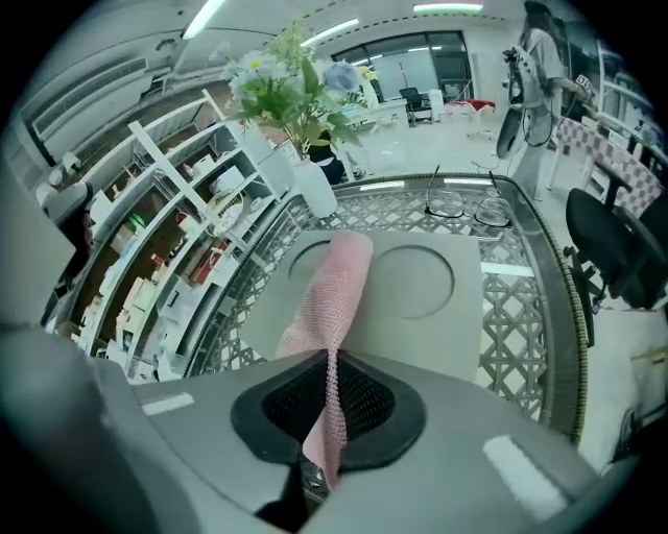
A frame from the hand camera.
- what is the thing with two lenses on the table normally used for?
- Helping someone see clearly
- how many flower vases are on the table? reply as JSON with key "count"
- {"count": 1}
- Find the depth of the surface at x=216, y=359. Answer in centimetres. Spell it out.
- twenty-four centimetres
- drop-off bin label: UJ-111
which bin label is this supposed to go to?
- UJ-111
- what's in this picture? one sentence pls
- A gripper holds a pink textured cloth over a grey mat on a glass-topped woven table, with a vase of flowers, a pair of glasses, shelves and a person in the room around it.
